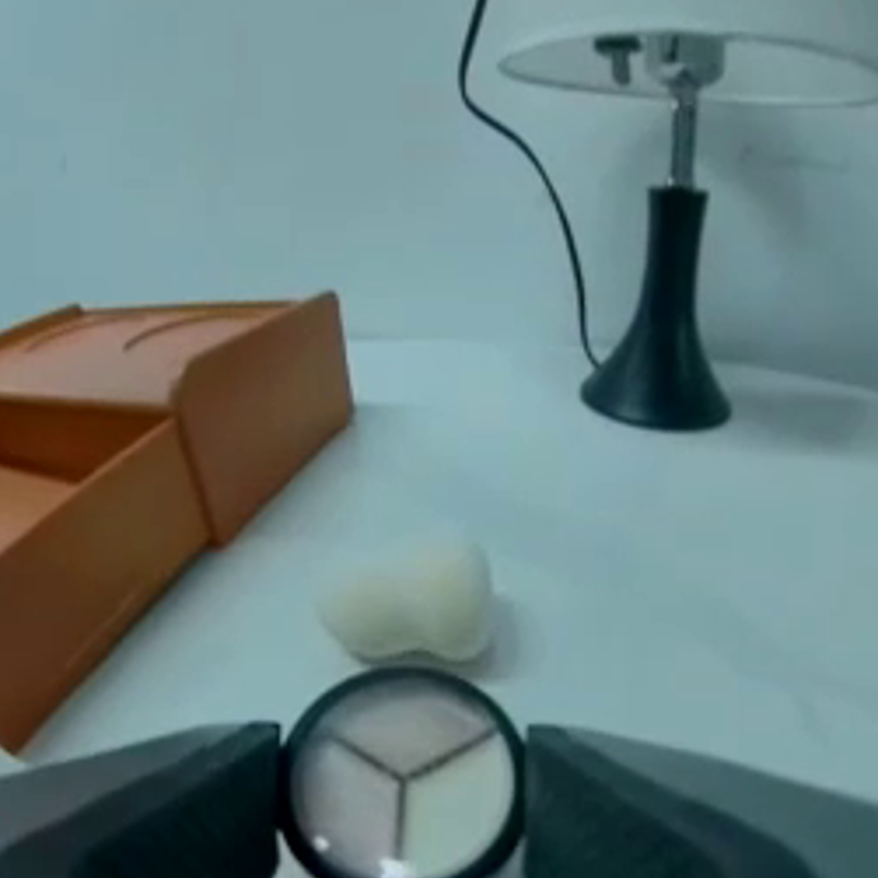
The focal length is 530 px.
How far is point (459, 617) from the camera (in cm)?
15.2
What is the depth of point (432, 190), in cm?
41.3
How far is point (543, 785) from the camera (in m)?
0.09
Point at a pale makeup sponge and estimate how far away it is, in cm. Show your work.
Pixel: (411, 596)
Edge pixels: (320, 603), (494, 603)
Size in the image = 494 - 320 = 174 px
Real size ≈ 5.5 cm
Distance from the camera = focal length × real size / size in the image = 530 × 5.5 / 174 = 16.8 cm
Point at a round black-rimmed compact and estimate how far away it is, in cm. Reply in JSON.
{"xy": [404, 806], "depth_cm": 8.8}
